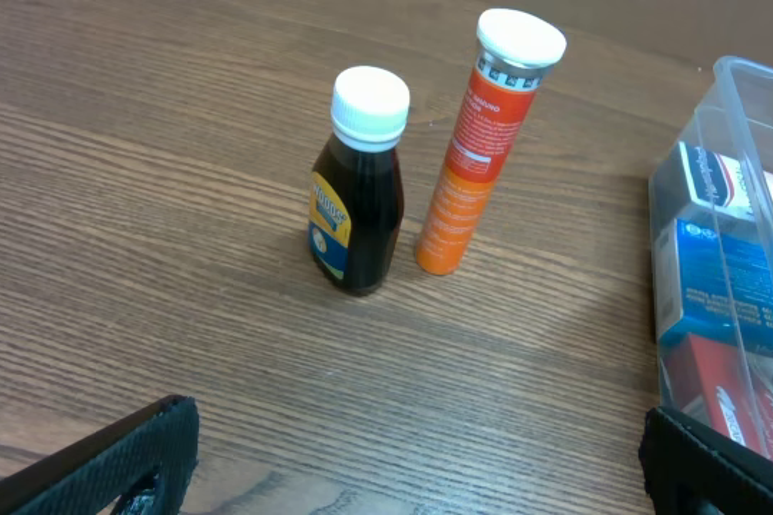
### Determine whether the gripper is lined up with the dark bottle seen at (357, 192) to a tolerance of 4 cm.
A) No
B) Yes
B

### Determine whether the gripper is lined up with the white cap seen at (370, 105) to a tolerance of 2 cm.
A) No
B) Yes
A

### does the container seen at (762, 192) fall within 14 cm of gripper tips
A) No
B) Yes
A

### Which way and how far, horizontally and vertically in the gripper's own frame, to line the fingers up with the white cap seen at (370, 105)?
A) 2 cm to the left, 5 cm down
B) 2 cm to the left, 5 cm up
B

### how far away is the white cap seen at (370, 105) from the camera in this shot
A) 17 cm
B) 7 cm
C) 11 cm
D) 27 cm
A

